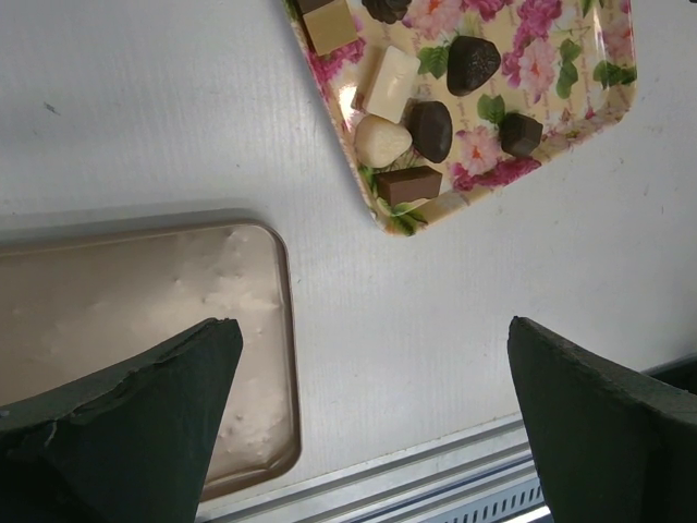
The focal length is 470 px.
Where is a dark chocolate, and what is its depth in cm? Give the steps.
Location: (472, 53)
Edge pixels: (448, 64), (499, 68)
Apparent size = sqrt((499 - 448)**2 + (68 - 64)**2) = 51 px
Physical size ~ 3.0 cm
Depth = focal length * physical size / apparent size = 470 * 3.0 / 51 = 27.6 cm
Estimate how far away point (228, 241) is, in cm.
27.0
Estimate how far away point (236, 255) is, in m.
0.274
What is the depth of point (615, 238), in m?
0.393
